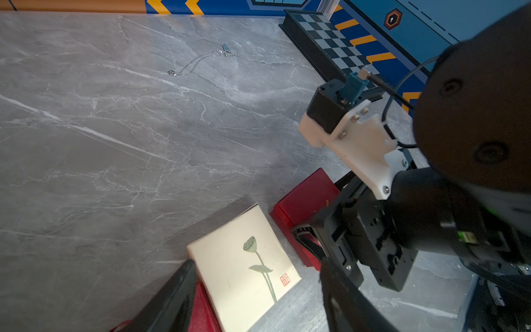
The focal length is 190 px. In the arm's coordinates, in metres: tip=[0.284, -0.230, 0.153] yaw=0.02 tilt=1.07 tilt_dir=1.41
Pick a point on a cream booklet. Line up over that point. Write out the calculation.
Cream booklet: at (246, 270)
Spot straight below the gripper: (226, 278)
Error right in the picture: about 0.019 m
Error up in the picture: about 0.006 m
Picture right, in the arm's axes = (cos(yaw), sin(yaw)) = (cos(0.02), sin(0.02)) = (1.000, 0.020)
Picture up, in the arm's axes = (-sin(yaw), cos(yaw)) = (-0.020, 1.000)
Move = error right * picture right + error up * picture up = 0.019 * (1.000, 0.020) + 0.006 * (-0.020, 1.000) = (0.019, 0.006) m
Target = tip + move = (0.284, -0.230) + (0.019, 0.006) = (0.303, -0.224) m
Length of the move = sqrt(0.019^2 + 0.006^2) = 0.01992 m
Already lined up (within 0.02 m)? 0.01992 < 0.02, so yes
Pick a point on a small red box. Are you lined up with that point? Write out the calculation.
Small red box: at (303, 198)
Spot straight below the gripper: (226, 278)
Error right in the picture: about 0.089 m
Error up in the picture: about 0.082 m
Picture right, in the arm's axes = (cos(yaw), sin(yaw)) = (cos(0.02), sin(0.02)) = (1.000, 0.020)
Picture up, in the arm's axes = (-sin(yaw), cos(yaw)) = (-0.020, 1.000)
Move = error right * picture right + error up * picture up = 0.089 * (1.000, 0.020) + 0.082 * (-0.020, 1.000) = (0.087, 0.084) m
Target = tip + move = (0.284, -0.230) + (0.087, 0.084) = (0.371, -0.146) m
Length of the move = sqrt(0.087^2 + 0.084^2) = 0.121 m
Lined up (within 0.02 m)? 0.121 >= 0.02, so no
